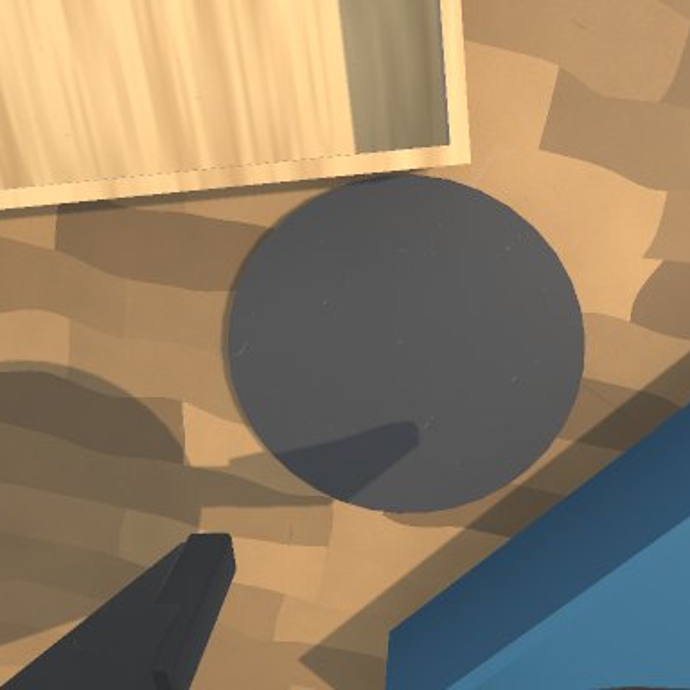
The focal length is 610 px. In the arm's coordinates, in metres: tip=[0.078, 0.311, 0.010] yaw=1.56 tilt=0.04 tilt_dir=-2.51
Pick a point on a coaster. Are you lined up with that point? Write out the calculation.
Coaster: at (406, 344)
Going straight down, the gripper lands at: (460, 377)
Gap right in the picture ≈ -0.015 m
Gap up in the picture ≈ 0.011 m
Picture right, in the arm's axes = (cos(yaw), sin(yaw)) = (cos(1.56), sin(1.56)) = (0.011, 1.000)
Picture up, in the arm's axes = (-sin(yaw), cos(yaw)) = (-1.000, 0.011)
Move = gap right · picture right + gap up · picture up = -0.015 · (0.011, 1.000) + 0.011 · (-1.000, 0.011) = (-0.011, -0.015) m
New position = tip + move = (0.078, 0.311) + (-0.011, -0.015) = (0.067, 0.296) m
Distance to move = √((-0.011)² + (-0.015)²) = 0.019 m
Lined up (within 0.02 m)? 0.019 < 0.02, so yes
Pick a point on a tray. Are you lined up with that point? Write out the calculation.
Tray: at (653, 511)
Going straight down, the gripper lands at: (460, 377)
Gap right in the picture ≈ 0.048 m
Gap up in the picture ≈ -0.028 m
Picture right, in the arm's axes = (cos(yaw), sin(yaw)) = (cos(1.56), sin(1.56)) = (0.011, 1.000)
Picture up, in the arm's axes = (-sin(yaw), cos(yaw)) = (-1.000, 0.011)
Move = gap right · picture right + gap up · picture up = 0.048 · (0.011, 1.000) + (-0.028) · (-1.000, 0.011) = (0.029, 0.048) m
New position = tip + move = (0.078, 0.311) + (0.029, 0.048) = (0.107, 0.359) m
Distance to move = √(0.029² + 0.048²) = 0.056 m
Lined up (within 0.02 m)? 0.056 ≥ 0.02, so no
